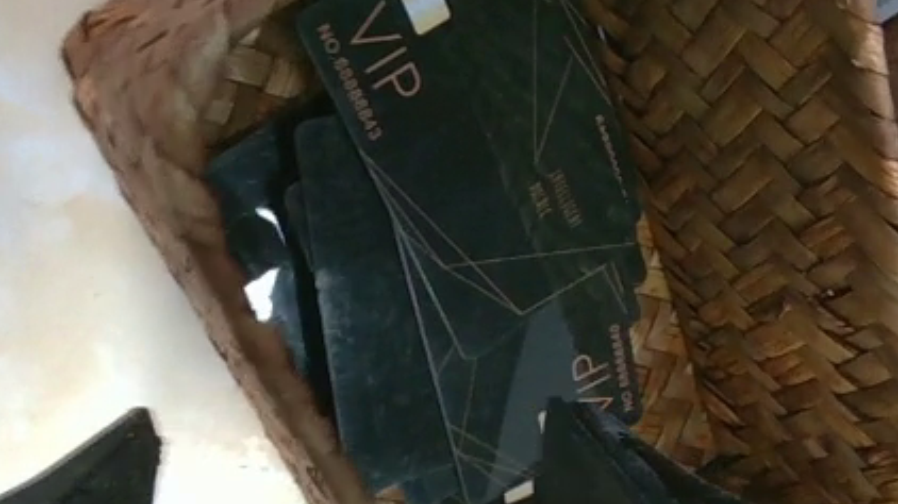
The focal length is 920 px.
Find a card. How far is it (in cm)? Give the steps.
Location: (384, 390)
Edge pixels: (322, 326), (411, 303)
Size in pixels = √((411 − 322)² + (326 − 303)²) = 92 px
Physical size ≈ 2.1 cm
Distance from the camera = focal length × physical size / size in pixels = 920 × 2.1 / 92 = 21.0 cm
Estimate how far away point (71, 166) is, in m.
0.18
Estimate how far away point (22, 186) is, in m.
0.18
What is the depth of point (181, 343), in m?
0.20
